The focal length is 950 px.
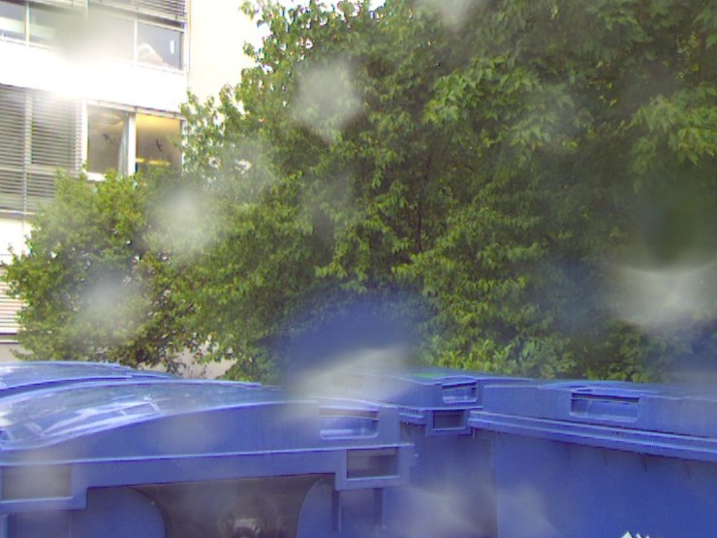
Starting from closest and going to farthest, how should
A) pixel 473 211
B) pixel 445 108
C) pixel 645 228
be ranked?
1. pixel 445 108
2. pixel 473 211
3. pixel 645 228

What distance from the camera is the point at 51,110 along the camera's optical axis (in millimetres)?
17243

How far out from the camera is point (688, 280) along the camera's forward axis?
24.8 feet

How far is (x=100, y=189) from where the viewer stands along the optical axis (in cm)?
1333

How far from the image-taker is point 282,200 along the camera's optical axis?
8.44 m

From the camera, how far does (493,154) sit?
710cm

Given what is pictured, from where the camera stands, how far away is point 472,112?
22.3 feet

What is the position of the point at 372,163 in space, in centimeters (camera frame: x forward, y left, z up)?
(821, -10, 86)

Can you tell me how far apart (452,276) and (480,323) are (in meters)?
0.40

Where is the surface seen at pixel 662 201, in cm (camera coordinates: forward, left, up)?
(780, -237, 50)

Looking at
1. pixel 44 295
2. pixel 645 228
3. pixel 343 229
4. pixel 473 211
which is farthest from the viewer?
pixel 44 295

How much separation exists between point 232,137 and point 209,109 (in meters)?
1.11

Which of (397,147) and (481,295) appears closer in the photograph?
(481,295)

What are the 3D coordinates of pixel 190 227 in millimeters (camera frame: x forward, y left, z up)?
(8705, 1554, 363)

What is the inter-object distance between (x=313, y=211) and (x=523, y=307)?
2058 millimetres

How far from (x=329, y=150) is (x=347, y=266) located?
901 millimetres

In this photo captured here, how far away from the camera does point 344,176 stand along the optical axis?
8062 millimetres

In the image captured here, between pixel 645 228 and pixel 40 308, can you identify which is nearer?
pixel 645 228

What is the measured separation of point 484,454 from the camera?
3358mm

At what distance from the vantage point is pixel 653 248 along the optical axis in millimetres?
7845

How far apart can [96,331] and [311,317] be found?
493 cm

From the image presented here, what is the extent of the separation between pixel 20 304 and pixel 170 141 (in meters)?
5.82

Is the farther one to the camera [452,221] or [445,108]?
[452,221]
